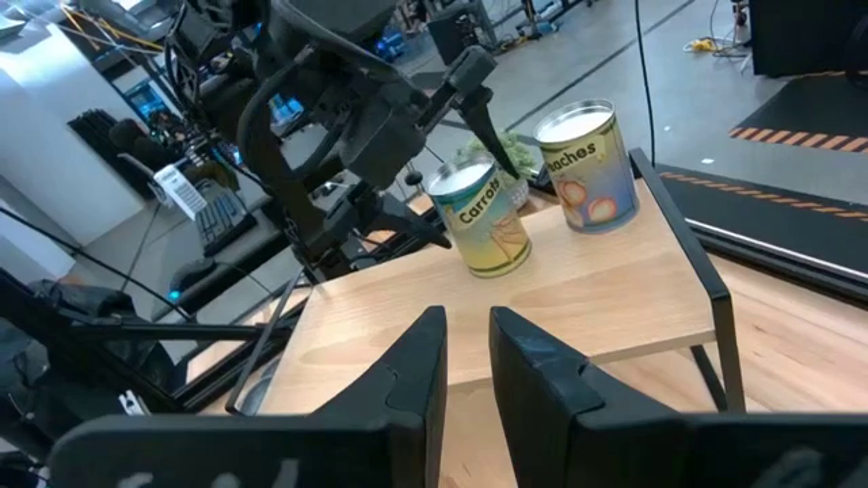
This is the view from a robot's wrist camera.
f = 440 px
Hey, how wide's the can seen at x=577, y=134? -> 0.062 m
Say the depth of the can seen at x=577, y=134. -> 0.342 m
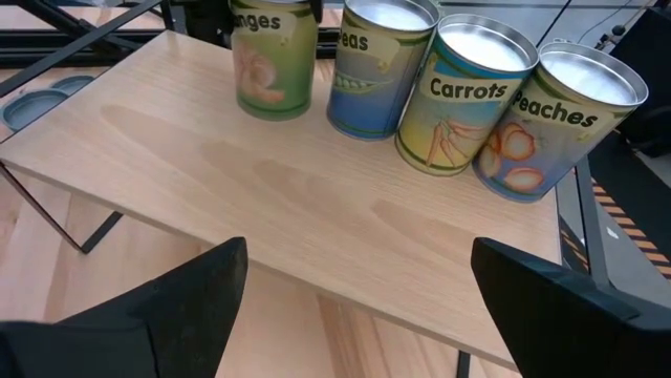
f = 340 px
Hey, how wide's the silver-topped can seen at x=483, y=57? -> 0.060 m
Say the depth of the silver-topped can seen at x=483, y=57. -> 0.208 m
